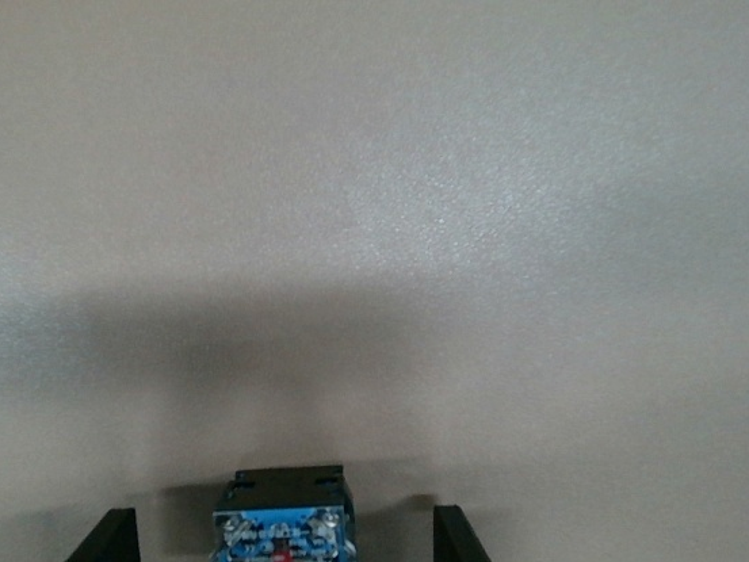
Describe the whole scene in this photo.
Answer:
A plain, pale grey-beige surface fills most of the view, with a soft patch of glare and some blurry shadows. At the bottom edge, a small boxy item with a black top and a blue patterned front sits between two dark gripper fingers.
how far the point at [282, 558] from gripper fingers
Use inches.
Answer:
around 1.7 in
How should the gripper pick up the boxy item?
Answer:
Close gently on its opposite sides
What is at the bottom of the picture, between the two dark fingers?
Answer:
A small black and blue box-shaped item
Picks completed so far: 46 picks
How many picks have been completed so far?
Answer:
46 picks
